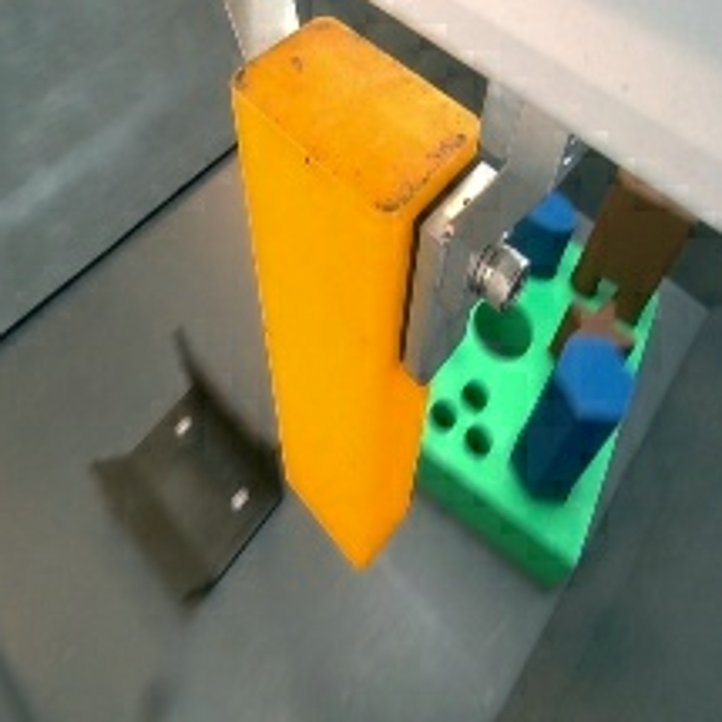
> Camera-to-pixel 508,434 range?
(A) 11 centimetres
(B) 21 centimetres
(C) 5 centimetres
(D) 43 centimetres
(D) 43 centimetres
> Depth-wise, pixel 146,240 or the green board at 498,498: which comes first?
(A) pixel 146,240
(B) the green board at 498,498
(B) the green board at 498,498
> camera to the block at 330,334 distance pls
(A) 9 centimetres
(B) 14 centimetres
(B) 14 centimetres
